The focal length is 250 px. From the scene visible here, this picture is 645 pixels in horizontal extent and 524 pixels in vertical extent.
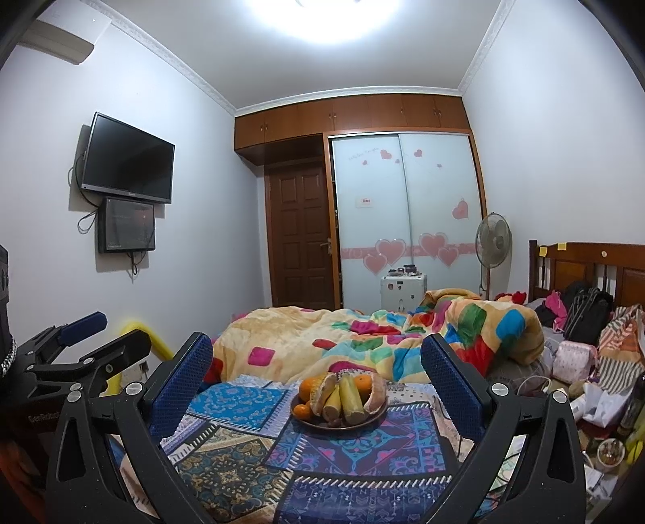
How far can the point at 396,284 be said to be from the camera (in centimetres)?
190.1

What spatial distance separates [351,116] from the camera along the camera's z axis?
2169 mm

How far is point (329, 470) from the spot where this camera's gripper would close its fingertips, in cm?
29.8

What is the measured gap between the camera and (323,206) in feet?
9.674

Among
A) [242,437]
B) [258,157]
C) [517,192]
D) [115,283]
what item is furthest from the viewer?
[258,157]

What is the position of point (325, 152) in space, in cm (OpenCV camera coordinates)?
(9.8, -113.3, 227.4)

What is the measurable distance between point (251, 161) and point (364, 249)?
1811 mm

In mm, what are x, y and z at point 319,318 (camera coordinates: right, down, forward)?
(24, 256, 1240)

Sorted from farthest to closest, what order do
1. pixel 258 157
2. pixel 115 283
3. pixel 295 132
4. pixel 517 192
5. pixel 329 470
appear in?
pixel 258 157 → pixel 295 132 → pixel 517 192 → pixel 115 283 → pixel 329 470

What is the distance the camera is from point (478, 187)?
1979mm

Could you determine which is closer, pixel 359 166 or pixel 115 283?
pixel 115 283

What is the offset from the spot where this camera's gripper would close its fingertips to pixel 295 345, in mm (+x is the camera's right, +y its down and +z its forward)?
(-73, 245, 740)

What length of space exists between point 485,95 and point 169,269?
115.47 inches

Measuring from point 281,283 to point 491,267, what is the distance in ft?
7.834

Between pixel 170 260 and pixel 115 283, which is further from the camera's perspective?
pixel 170 260

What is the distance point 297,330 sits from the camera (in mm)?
1077

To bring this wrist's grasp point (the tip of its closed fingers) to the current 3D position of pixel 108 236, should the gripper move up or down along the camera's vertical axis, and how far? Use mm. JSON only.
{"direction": "up", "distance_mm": 195}

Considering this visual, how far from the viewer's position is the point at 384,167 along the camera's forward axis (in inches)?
86.39

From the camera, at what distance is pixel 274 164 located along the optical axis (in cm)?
305.2

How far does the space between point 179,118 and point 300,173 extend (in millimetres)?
1728

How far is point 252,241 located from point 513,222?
8.995 ft

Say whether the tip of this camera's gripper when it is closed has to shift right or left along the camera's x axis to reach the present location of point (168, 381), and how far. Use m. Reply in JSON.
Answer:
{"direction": "left", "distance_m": 0.059}

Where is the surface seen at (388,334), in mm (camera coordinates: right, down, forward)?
(325, 301, 1054)

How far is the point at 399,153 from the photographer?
7.035 ft

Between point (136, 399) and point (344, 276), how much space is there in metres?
2.331

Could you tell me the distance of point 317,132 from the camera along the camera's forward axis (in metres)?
2.254
